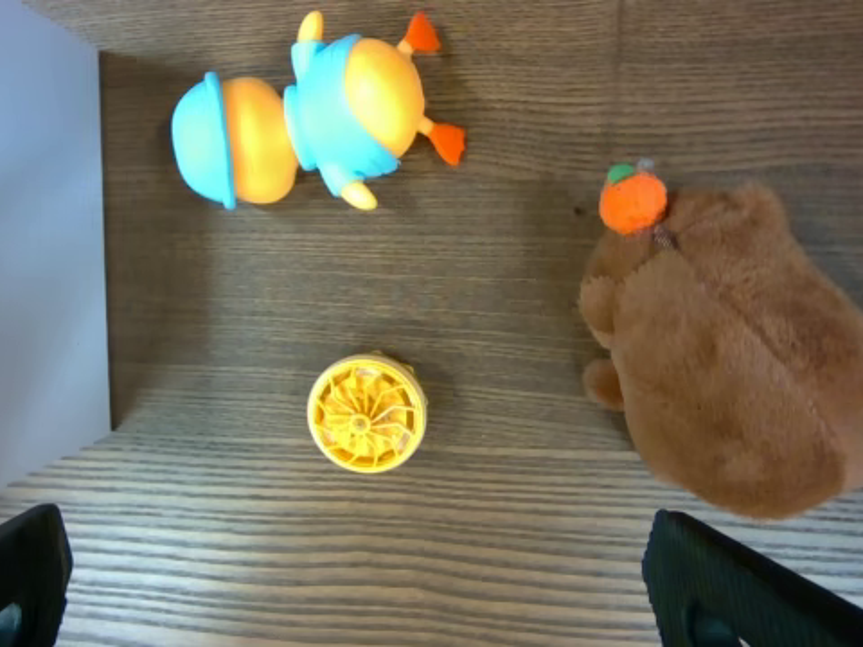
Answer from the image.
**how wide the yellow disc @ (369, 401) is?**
Roughly 51 millimeters

